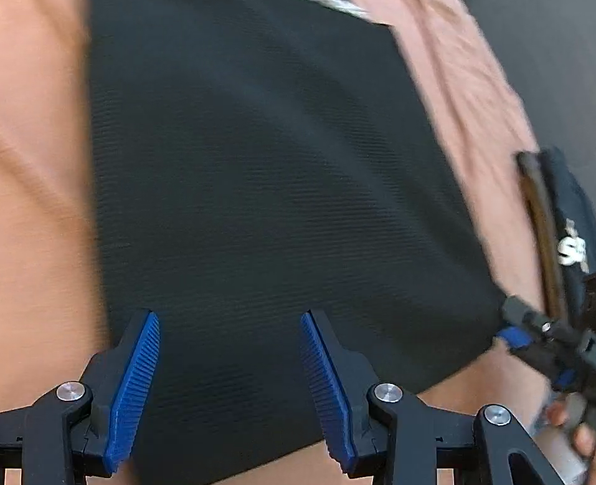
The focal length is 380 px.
The camera sees the spot at x=62, y=200 at a depth of 144 millimeters.
From the viewpoint of this photo, the spot at x=512, y=398 is 354 millimeters away.
Between the spot at x=359, y=374 and the spot at x=184, y=264, the one that lies farther from the camera is the spot at x=184, y=264.
The spot at x=295, y=260 lies at roughly 190 millimeters from the camera.
The z-distance from the camera to the spot at x=488, y=6 is 1228 millimeters.
